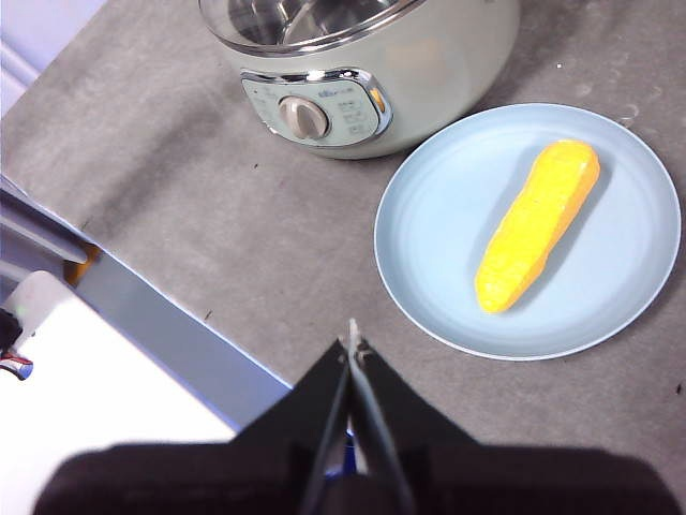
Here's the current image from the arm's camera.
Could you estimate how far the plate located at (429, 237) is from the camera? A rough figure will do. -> about 374 millimeters
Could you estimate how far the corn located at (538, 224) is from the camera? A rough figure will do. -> about 313 millimeters
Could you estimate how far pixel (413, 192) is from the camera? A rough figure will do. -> about 392 millimeters
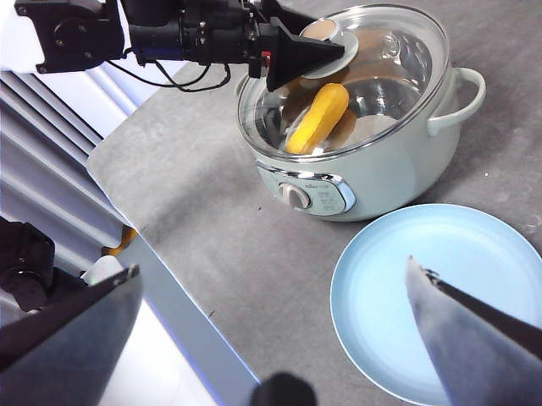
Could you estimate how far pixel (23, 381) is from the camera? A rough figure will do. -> about 75 millimeters
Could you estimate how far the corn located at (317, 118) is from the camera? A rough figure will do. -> about 478 millimeters
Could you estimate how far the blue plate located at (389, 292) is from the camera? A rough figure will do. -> about 402 millimeters
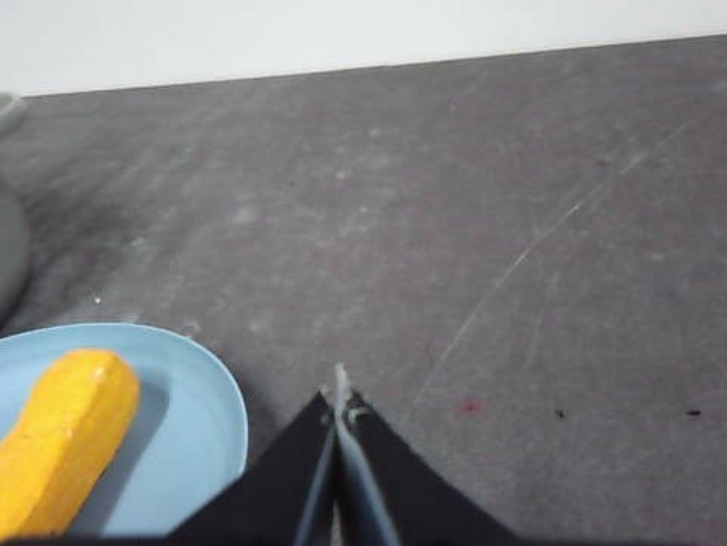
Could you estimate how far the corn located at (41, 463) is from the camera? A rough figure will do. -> about 245 millimeters
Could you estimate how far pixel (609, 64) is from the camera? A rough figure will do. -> about 653 millimeters
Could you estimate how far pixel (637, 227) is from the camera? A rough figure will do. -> about 405 millimeters
